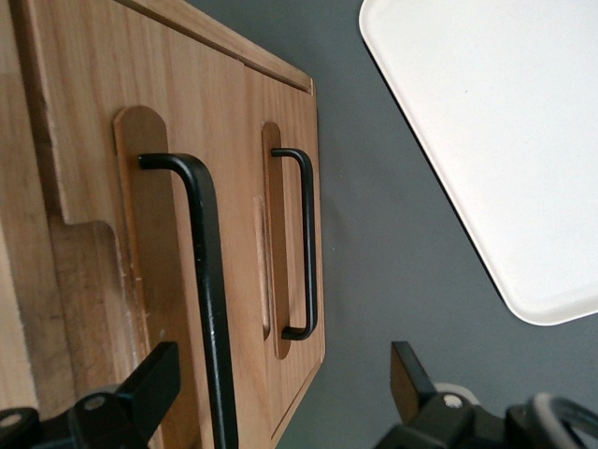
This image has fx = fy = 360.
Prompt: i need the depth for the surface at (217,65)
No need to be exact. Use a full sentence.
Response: The depth of the surface at (217,65) is 0.22 metres.

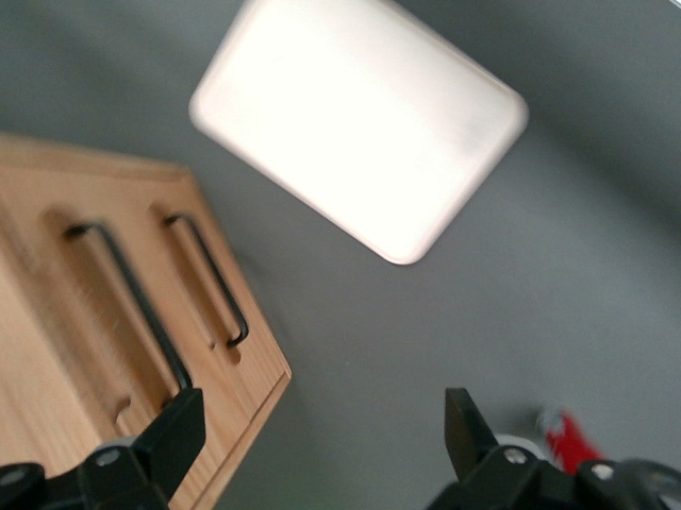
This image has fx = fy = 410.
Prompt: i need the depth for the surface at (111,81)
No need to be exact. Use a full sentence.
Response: The depth of the surface at (111,81) is 0.59 metres.

